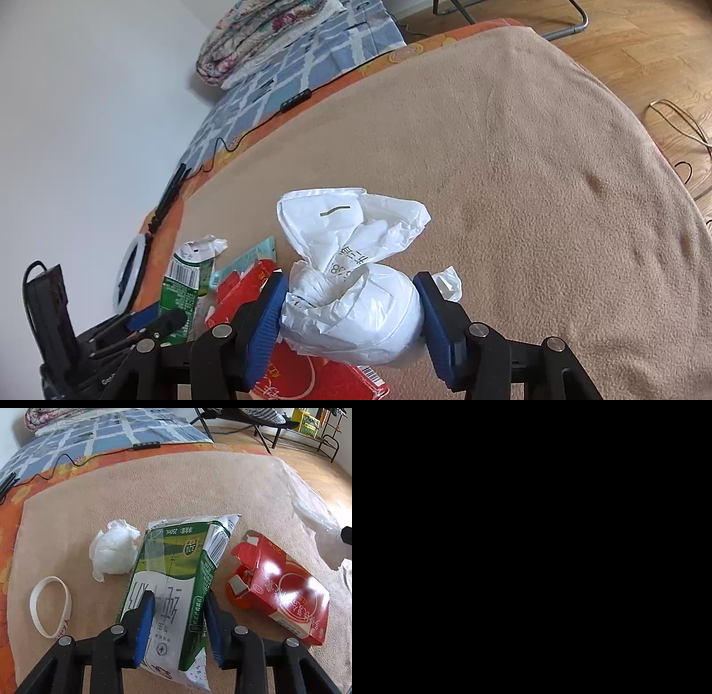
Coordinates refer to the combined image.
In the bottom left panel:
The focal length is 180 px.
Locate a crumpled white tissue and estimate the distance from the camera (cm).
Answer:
(113,549), 16.6 cm

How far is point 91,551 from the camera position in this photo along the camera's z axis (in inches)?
6.93

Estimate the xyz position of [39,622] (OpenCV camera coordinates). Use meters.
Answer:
(-0.156, 0.081, 0.143)

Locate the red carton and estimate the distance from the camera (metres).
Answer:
(277, 586), 0.140 metres

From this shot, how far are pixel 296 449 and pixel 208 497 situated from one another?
6.855 feet

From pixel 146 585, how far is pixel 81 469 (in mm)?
344

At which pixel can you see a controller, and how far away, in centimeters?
(147, 446), 37.3 centimeters

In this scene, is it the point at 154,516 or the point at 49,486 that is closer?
the point at 154,516

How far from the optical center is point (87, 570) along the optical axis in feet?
0.604

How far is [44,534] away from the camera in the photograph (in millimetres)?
209

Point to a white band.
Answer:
[50,607]

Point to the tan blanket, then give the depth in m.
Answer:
(148, 485), 0.270 m

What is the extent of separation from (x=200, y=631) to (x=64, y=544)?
0.660 ft

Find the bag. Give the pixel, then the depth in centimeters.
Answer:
[317,526], 14.7 centimeters

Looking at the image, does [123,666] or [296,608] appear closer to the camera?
[123,666]

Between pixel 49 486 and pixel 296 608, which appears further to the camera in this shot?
pixel 49 486

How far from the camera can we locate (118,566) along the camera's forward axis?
0.557 ft

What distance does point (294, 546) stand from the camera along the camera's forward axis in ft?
0.733

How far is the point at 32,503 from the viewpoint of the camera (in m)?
0.246

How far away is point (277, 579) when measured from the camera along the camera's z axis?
0.144m

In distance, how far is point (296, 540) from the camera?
231 mm

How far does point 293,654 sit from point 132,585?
0.114 metres

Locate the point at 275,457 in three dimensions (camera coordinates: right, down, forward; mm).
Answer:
(293, -278, 406)
